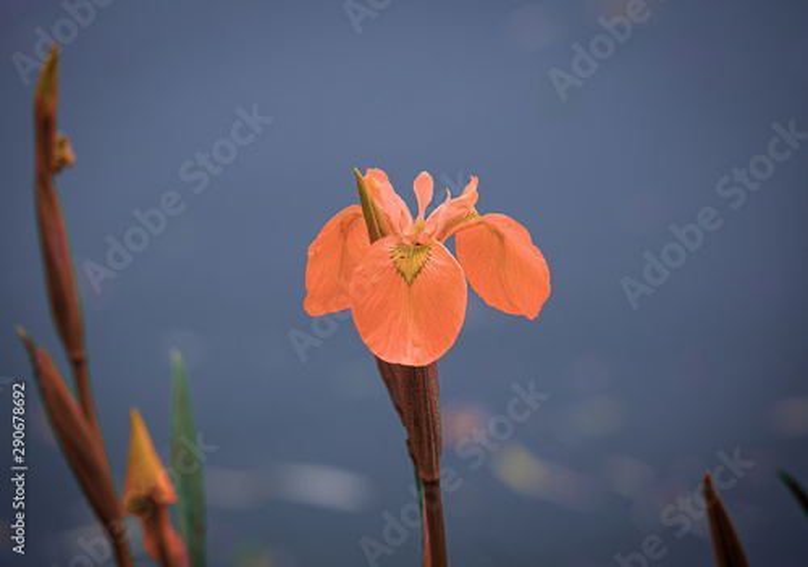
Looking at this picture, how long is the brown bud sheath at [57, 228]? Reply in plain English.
In real life, the brown bud sheath at [57, 228] is about 121 mm long.

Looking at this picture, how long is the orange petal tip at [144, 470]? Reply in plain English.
In real life, the orange petal tip at [144, 470] is about 33 mm long.

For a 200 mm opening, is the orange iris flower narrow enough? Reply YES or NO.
YES.

